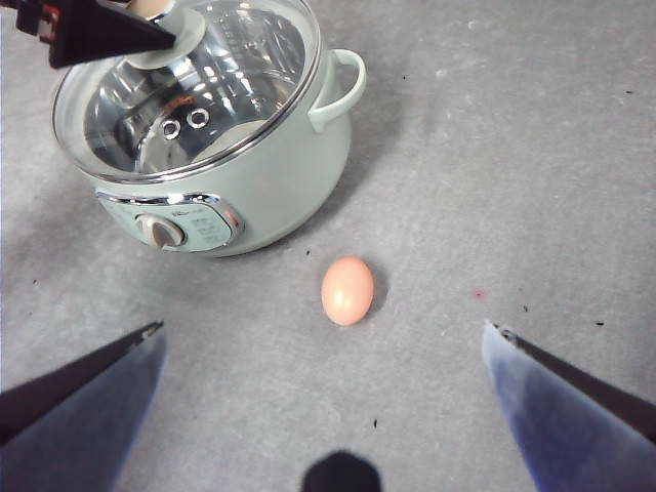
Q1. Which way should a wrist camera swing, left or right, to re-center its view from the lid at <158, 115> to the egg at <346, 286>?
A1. Right.

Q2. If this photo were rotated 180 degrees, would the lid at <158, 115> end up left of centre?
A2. No.

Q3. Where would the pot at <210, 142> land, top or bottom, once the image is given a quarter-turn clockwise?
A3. Top.

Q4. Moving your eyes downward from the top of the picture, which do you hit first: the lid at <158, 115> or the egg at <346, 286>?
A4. The lid.

